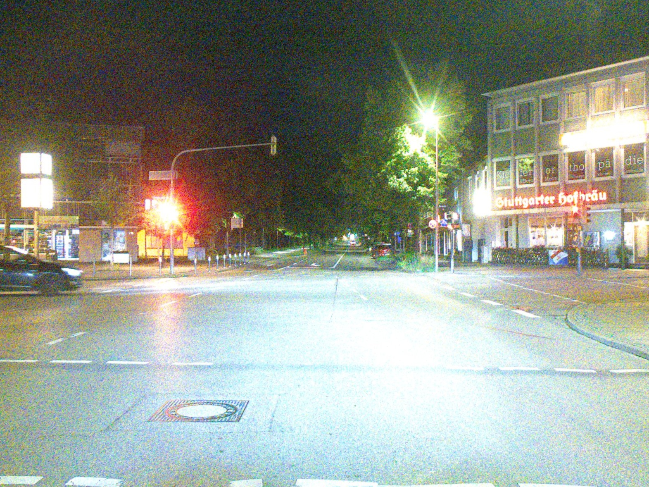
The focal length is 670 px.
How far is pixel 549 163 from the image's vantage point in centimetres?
4327

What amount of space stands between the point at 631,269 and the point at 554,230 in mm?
8240

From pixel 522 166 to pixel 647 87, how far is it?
852 cm

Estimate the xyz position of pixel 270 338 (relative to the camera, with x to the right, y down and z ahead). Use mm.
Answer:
(-856, 1435, 10626)

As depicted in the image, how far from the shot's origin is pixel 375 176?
1609 inches

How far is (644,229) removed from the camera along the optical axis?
37149 mm

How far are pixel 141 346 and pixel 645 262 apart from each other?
107ft

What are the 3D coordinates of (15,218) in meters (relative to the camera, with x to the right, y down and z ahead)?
(-22.97, -1.76, 50.18)

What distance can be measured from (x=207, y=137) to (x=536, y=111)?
99.3 ft

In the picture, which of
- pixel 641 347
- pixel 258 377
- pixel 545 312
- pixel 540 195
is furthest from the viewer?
pixel 540 195

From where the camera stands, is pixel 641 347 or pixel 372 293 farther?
pixel 372 293

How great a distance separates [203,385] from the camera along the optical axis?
697 centimetres

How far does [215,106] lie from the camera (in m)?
69.3

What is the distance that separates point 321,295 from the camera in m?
19.7

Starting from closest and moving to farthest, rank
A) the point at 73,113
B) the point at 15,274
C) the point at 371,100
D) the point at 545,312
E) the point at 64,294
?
1. the point at 545,312
2. the point at 15,274
3. the point at 64,294
4. the point at 371,100
5. the point at 73,113

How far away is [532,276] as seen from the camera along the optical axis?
98.5 feet

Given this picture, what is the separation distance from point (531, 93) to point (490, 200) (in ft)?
21.0

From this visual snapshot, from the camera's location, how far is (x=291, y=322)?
1286 cm

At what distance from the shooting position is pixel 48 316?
14.1m

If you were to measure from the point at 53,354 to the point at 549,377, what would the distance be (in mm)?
6404

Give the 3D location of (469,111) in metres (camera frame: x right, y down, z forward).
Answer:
(8.71, -7.53, 39.84)

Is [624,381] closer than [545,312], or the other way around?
[624,381]

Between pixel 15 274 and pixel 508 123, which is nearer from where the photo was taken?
pixel 15 274
